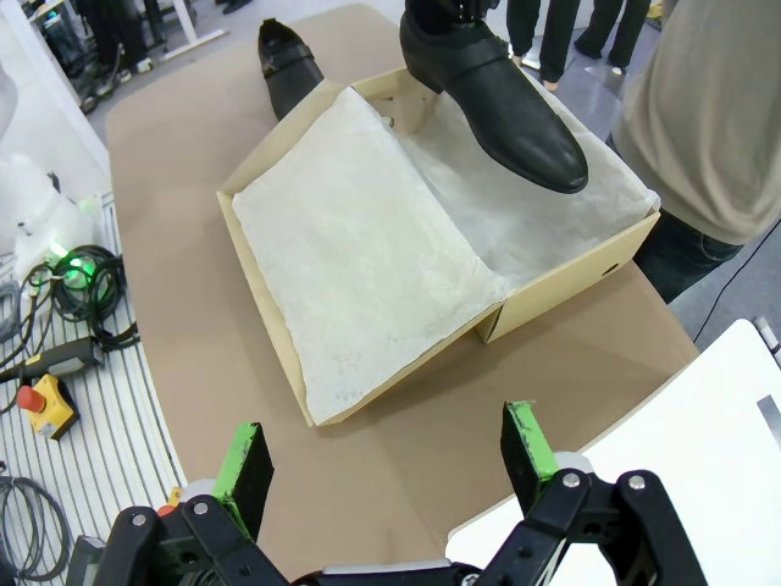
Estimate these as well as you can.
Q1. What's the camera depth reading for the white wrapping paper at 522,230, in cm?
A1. 53.2 centimetres.

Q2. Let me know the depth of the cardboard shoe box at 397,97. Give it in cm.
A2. 54.0 centimetres.

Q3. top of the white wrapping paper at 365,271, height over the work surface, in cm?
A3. 11.7 centimetres.

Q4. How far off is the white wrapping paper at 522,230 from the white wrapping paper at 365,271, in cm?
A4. 21.7 centimetres.

